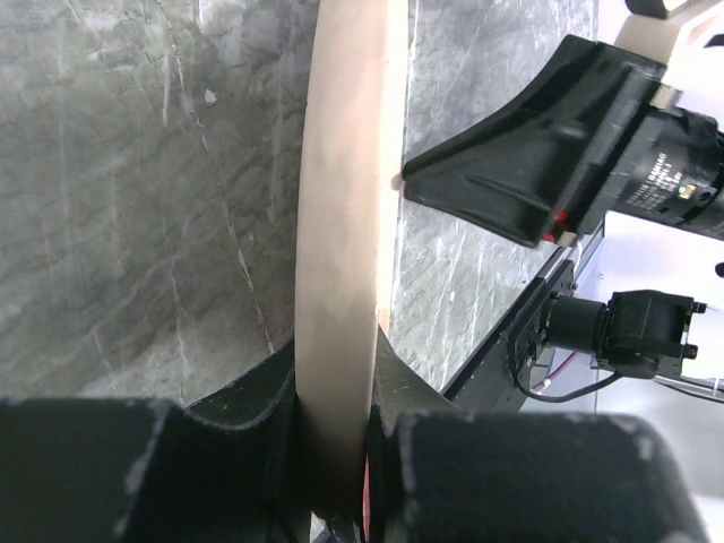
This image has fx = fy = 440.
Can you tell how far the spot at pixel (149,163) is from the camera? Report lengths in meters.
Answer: Close to 0.164 m.
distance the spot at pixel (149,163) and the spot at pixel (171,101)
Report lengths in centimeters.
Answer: ~2.5 cm
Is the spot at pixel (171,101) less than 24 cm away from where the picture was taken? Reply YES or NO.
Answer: YES
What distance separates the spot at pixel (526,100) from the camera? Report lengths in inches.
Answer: Its depth is about 9.5 in.
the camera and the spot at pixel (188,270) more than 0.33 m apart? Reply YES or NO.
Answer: NO
